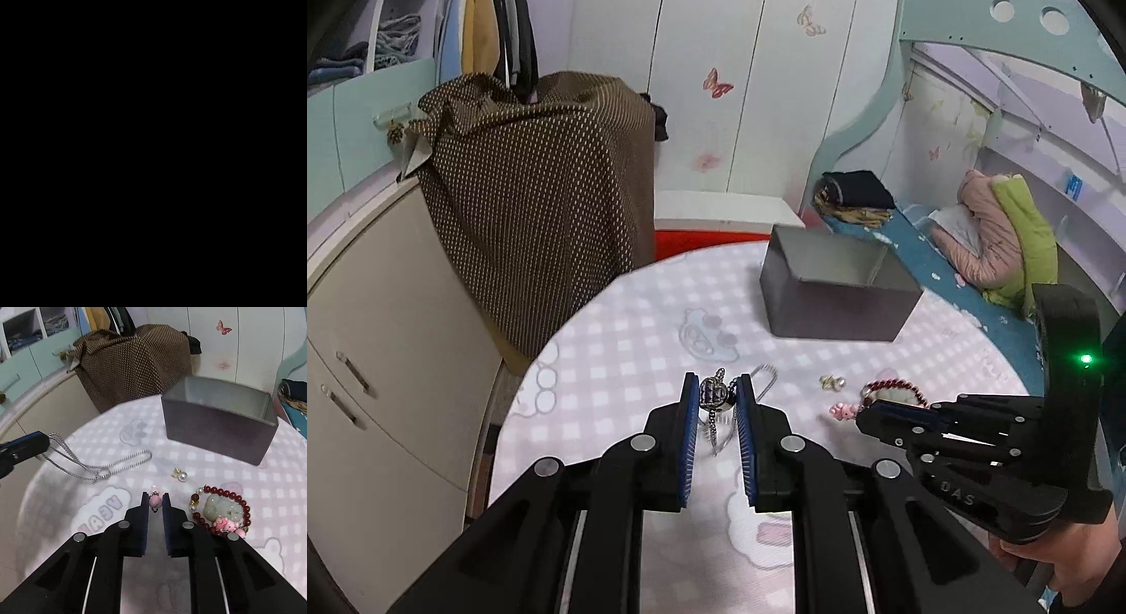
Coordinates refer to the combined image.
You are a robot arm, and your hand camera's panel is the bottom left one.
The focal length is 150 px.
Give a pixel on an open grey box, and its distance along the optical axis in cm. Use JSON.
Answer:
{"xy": [218, 422], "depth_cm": 14.8}

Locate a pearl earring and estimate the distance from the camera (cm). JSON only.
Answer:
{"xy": [181, 476], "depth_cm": 17.2}

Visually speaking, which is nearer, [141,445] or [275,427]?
[275,427]

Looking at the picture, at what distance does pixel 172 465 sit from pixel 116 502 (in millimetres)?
84

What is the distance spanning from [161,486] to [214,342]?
1257 millimetres

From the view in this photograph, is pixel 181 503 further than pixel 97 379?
No

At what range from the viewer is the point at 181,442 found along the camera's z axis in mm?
207

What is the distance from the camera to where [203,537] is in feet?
0.222

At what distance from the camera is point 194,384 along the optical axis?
0.212m

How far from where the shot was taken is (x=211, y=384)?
0.649 ft

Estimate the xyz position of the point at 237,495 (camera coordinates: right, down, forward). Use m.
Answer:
(0.092, 0.038, 0.137)

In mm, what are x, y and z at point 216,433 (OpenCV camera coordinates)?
(75, -33, 161)

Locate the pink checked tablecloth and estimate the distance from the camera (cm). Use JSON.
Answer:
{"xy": [214, 467], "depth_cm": 17.1}

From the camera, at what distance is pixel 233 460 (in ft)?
0.563

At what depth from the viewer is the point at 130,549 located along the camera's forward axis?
6.6 cm

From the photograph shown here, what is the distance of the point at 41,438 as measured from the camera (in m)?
0.105

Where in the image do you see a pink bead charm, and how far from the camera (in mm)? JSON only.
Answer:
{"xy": [155, 502], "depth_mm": 125}

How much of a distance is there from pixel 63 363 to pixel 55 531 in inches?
35.59

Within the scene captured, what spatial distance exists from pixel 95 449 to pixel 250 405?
10.54 inches

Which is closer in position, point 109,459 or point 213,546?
point 213,546

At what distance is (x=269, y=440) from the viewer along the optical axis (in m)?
0.123
